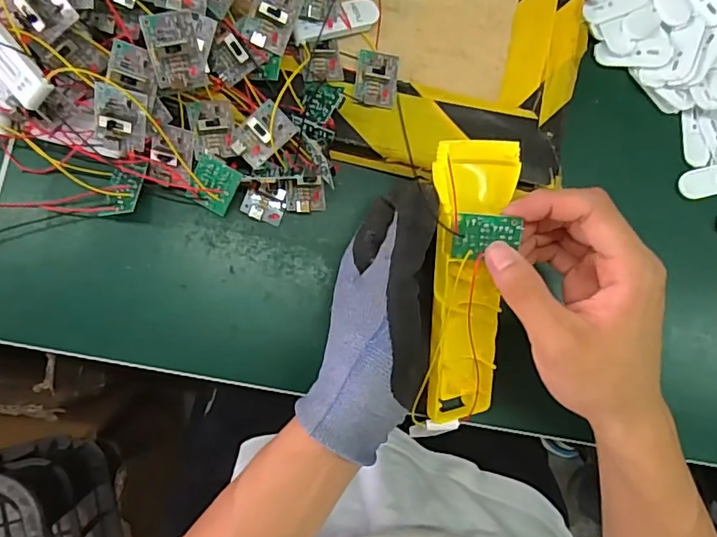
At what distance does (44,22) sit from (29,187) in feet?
0.340

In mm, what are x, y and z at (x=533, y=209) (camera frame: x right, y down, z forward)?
(88, -30, 270)

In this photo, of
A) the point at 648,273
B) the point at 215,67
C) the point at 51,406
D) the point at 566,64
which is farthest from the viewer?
the point at 51,406

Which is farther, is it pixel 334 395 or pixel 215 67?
pixel 215 67

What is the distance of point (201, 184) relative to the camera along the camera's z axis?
1.047 feet

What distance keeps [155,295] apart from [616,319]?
26.1cm

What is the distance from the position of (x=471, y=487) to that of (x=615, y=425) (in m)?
0.212

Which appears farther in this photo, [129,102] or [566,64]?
[566,64]

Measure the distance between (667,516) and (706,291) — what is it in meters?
0.167

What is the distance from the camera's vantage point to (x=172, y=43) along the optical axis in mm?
275

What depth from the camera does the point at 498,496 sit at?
0.458 meters

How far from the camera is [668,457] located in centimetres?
28.7

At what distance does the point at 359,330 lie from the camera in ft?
0.871

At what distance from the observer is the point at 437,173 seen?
282 millimetres

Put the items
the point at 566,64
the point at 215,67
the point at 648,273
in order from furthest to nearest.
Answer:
the point at 566,64
the point at 215,67
the point at 648,273

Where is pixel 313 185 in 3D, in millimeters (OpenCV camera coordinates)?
(-28, -52, 334)

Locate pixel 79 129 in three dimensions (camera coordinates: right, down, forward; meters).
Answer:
(-0.159, -0.079, 0.304)

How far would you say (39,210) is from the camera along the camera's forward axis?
1.055ft

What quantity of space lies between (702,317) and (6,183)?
0.464m

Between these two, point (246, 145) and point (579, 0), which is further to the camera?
point (579, 0)

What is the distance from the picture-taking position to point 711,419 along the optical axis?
0.373 m

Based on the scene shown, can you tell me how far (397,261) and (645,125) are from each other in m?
0.236

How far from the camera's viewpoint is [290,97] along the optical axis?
32.2 centimetres
